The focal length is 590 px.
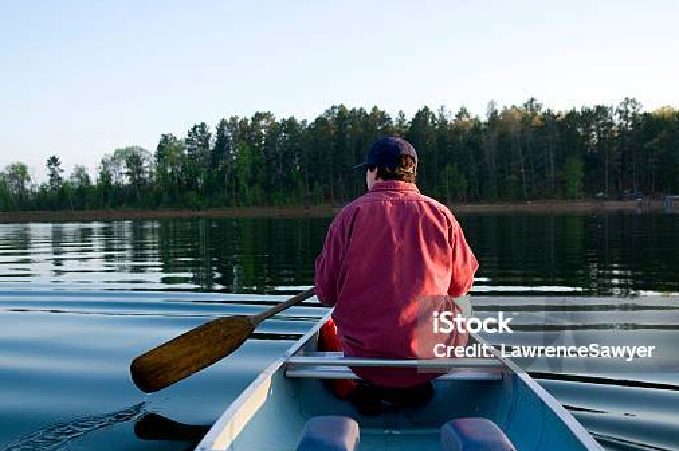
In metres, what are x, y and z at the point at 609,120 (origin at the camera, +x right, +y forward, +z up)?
(36.20, 79.79, 14.07)

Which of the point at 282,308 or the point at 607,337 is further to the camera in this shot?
the point at 607,337

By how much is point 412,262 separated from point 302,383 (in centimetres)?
134

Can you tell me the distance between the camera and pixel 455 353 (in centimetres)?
389

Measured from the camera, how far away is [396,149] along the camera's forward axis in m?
3.52

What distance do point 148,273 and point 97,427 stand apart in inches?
400

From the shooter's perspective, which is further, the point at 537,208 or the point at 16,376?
the point at 537,208

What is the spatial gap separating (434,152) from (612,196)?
75.5 feet

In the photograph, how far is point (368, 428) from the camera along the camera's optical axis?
3.81 m

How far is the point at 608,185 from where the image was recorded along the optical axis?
7877cm

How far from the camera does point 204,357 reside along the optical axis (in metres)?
5.10

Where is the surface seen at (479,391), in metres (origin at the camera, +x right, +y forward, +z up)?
(0.96, 4.04, -1.14)

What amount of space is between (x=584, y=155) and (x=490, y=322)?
3055 inches

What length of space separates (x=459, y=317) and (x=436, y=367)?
0.50 meters

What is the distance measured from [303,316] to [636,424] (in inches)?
218

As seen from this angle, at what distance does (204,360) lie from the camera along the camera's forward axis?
5104 millimetres

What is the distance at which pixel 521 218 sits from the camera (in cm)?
4778

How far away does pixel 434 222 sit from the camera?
3.31 m

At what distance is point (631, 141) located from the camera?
76924mm

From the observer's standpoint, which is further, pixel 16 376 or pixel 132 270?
pixel 132 270

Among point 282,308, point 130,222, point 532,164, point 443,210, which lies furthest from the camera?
point 532,164

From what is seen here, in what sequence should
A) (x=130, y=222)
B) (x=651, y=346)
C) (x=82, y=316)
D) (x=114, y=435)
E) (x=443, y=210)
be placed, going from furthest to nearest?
(x=130, y=222) > (x=82, y=316) > (x=651, y=346) > (x=114, y=435) > (x=443, y=210)

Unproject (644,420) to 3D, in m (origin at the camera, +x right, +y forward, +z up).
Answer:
(2.37, 4.55, -1.51)
